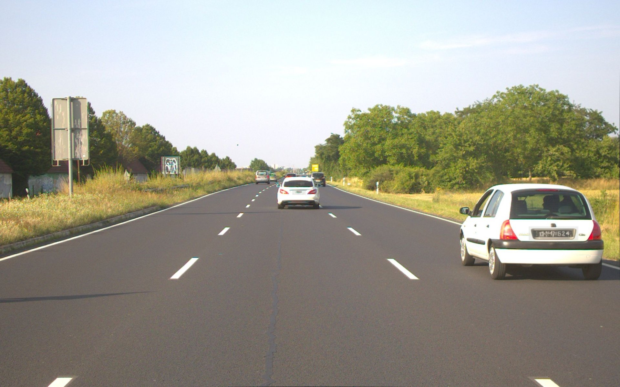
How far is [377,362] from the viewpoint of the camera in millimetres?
9077

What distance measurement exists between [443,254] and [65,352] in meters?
13.1

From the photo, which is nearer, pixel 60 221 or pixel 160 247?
pixel 160 247

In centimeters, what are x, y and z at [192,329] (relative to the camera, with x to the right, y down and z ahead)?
(-115, 139, 1105)

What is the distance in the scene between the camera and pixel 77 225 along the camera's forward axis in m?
28.0

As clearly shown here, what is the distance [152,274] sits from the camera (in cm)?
1717

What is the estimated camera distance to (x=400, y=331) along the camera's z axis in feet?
35.7

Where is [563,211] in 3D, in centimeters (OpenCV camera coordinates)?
(346, 30, 1502)

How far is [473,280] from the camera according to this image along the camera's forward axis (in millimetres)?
16303

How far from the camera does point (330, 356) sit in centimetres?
947

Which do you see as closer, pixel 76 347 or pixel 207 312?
pixel 76 347

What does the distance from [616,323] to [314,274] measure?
6.23 m

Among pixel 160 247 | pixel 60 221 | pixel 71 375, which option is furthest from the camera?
pixel 60 221

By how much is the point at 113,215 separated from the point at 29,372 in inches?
993

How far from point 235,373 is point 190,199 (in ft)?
178

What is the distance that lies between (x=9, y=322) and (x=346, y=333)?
3.60 m

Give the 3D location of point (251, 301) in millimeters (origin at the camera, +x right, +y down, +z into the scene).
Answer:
(-691, 1365, 13622)

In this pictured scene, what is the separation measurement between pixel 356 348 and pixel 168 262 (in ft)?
32.0

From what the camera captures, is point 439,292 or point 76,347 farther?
point 439,292

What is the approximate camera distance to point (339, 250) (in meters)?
22.7

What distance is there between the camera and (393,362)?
9081mm

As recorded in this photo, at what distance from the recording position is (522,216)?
50.4 ft

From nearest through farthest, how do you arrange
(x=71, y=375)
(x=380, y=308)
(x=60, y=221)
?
1. (x=71, y=375)
2. (x=380, y=308)
3. (x=60, y=221)
